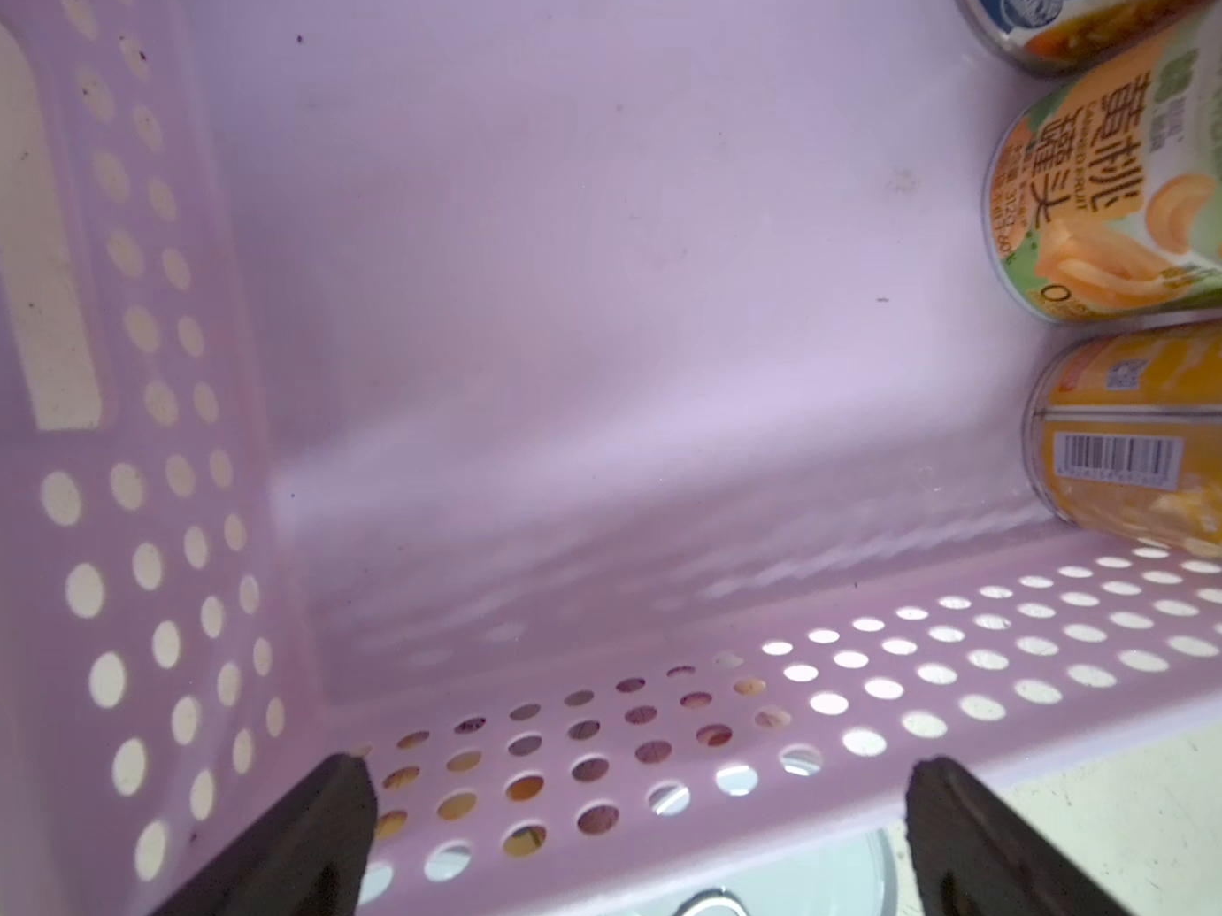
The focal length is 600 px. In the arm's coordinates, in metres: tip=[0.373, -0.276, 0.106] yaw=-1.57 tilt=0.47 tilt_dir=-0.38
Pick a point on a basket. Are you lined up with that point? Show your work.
Basket: at (442, 356)
Spot straight below the gripper: (583, 620)
Offset right in the image ≈ -0.039 m
Offset up in the image ≈ 0.074 m
Image right, in the arm's axes = (cos(yaw), sin(yaw)) = (cos(-1.57), sin(-1.57)) = (0.001, -1.000)
Image up, in the arm's axes = (-sin(yaw), cos(yaw)) = (1.000, 0.001)
Move = offset right × image right + offset up × image up = -0.039 × (0.001, -1.000) + 0.074 × (1.000, 0.001) = (0.074, 0.039) m
New position = tip + move = (0.373, -0.276) + (0.074, 0.039) = (0.447, -0.237) m
Length of the move = √(0.074² + 0.039²) = 0.084 m
Lined up (within 0.02 m)? 0.084 ≥ 0.02, so no
